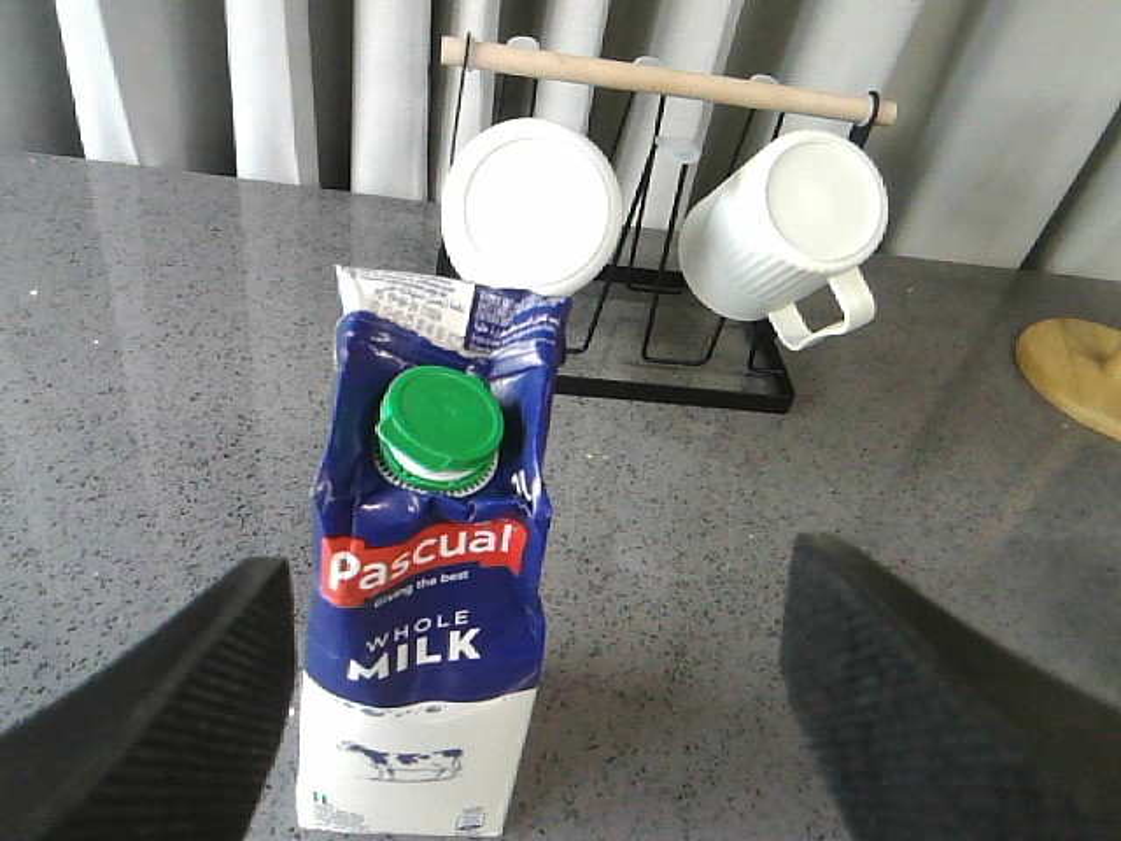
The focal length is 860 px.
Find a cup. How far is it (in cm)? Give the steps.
Location: (789, 228)
Opposite edges: (721, 314), (882, 178)
Size in the image = √((882 − 721)² + (314 − 178)²) = 211 px
Physical size ≈ 11.3 cm
Depth = focal length × physical size / size in the image = 860 × 11.3 / 211 = 46.1 cm
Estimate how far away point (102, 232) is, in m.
0.558
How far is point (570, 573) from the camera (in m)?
0.416
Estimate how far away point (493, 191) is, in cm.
40.2
